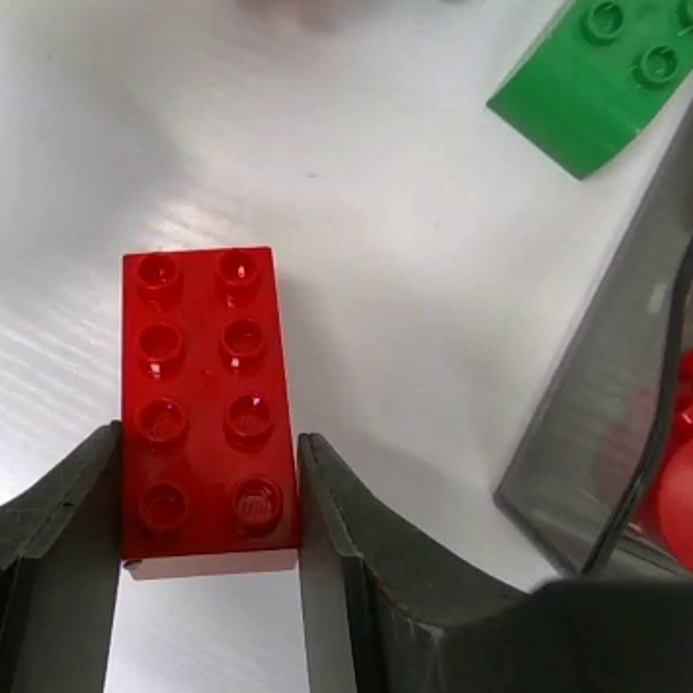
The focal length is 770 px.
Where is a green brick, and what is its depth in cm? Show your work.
Pixel: (647, 16)
Edge pixels: (563, 12), (668, 99)
Size in pixels = √((668 − 563)² + (99 − 12)²) = 136 px
True size ≈ 3.2 cm
Depth = focal length × true size ÷ size in pixels = 770 × 3.2 ÷ 136 = 18.1 cm
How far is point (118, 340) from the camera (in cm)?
20.2
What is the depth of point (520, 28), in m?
0.194
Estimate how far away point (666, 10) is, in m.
0.174
